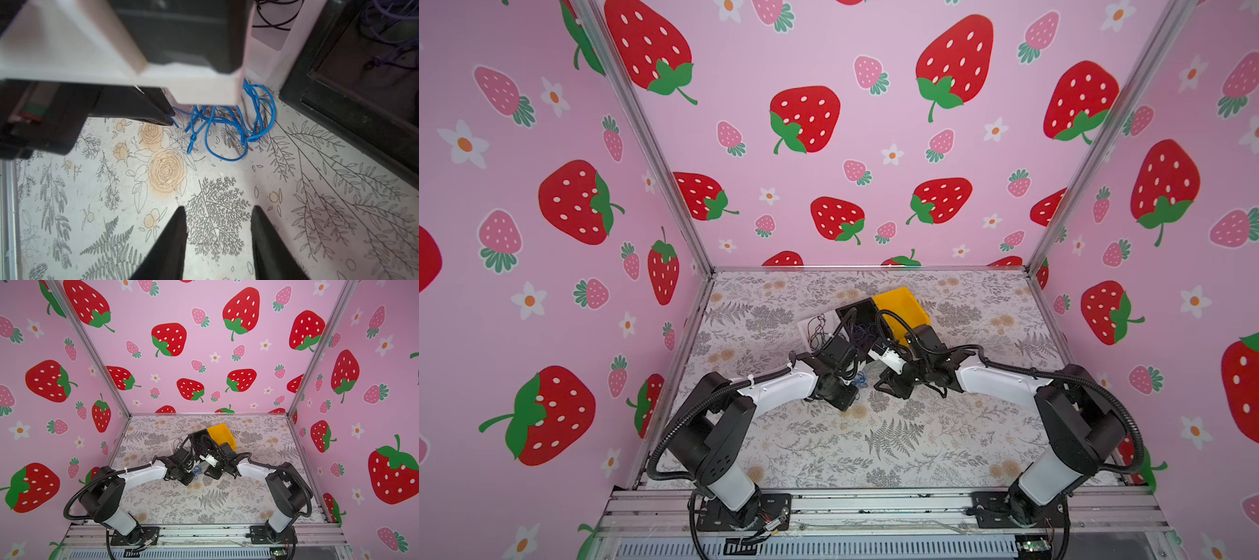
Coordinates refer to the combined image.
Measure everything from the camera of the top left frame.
1. How far forward is the black bin at pixel (354, 125), measured from the fingertips along where the gripper points in inches? Number only.
1.4
2. To aim at the black bin at pixel (354, 125), where should the TCP go, across and up or down in inches? Number only. Positive means left and up.
-3.5, +1.2
